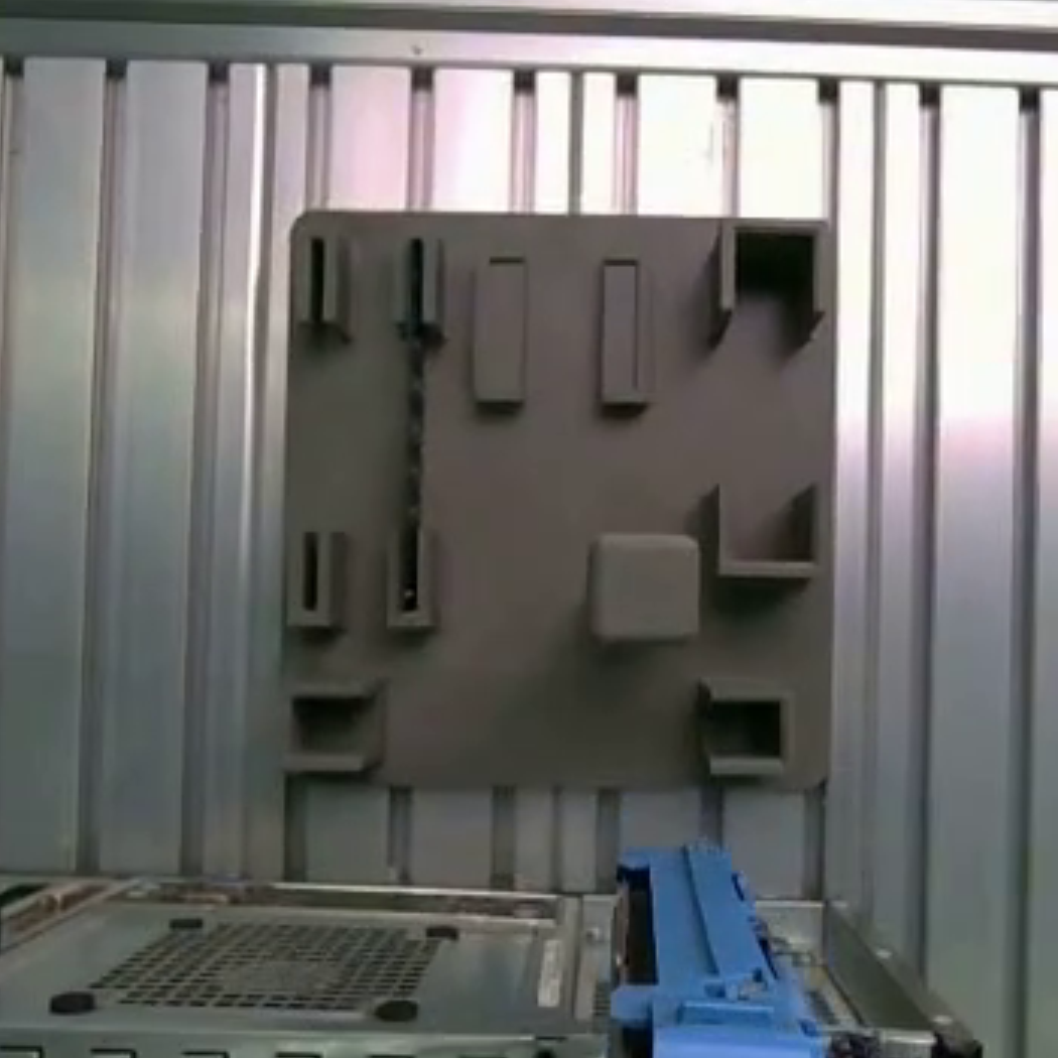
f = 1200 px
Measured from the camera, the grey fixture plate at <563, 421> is 450 mm away.
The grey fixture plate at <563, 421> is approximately 200 mm in width.
